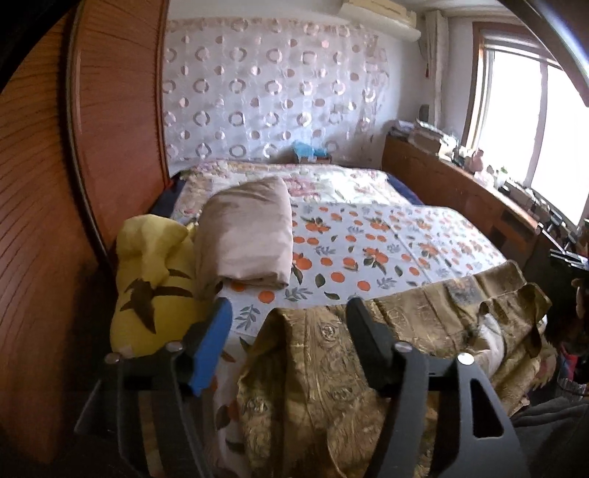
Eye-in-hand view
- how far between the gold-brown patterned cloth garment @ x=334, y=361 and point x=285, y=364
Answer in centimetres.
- 4.6 centimetres
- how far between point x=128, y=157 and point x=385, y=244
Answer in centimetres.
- 86.6 centimetres
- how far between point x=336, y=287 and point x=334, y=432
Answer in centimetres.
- 18.3 centimetres
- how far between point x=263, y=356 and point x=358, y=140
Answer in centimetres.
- 232.1 centimetres
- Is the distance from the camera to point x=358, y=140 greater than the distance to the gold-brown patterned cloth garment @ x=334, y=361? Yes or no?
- yes
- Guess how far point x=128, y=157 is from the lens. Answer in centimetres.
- 63.8 centimetres
